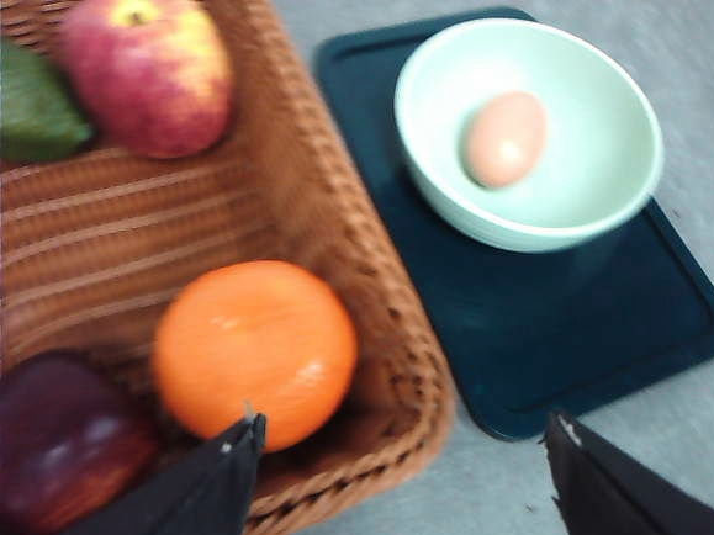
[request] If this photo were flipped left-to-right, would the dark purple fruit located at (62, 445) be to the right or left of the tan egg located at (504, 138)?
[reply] right
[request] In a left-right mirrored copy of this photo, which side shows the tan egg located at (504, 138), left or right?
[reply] left
